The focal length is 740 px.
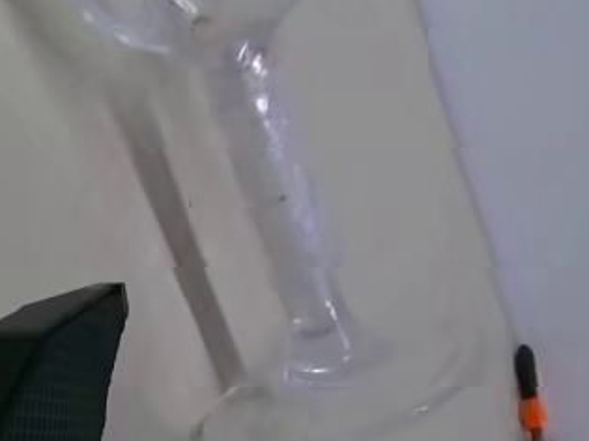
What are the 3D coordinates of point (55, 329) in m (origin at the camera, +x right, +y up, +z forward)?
(-0.026, -0.012, 0.078)

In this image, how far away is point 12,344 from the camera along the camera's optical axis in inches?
2.89

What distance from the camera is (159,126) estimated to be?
193mm

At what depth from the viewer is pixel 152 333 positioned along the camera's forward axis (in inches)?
7.00

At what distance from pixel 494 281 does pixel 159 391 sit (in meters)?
0.45

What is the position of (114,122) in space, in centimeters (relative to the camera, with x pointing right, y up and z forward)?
(-4.3, 2.3, 17.7)

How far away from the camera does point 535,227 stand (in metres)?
0.55

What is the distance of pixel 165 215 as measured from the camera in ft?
0.63

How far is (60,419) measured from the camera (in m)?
0.08

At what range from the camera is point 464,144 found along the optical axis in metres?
0.55

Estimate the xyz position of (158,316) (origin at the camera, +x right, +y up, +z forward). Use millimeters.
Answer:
(-34, -24, 181)

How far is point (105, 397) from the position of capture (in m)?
0.09

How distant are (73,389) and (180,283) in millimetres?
111

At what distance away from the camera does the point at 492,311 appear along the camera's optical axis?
0.59 metres

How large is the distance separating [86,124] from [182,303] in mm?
53
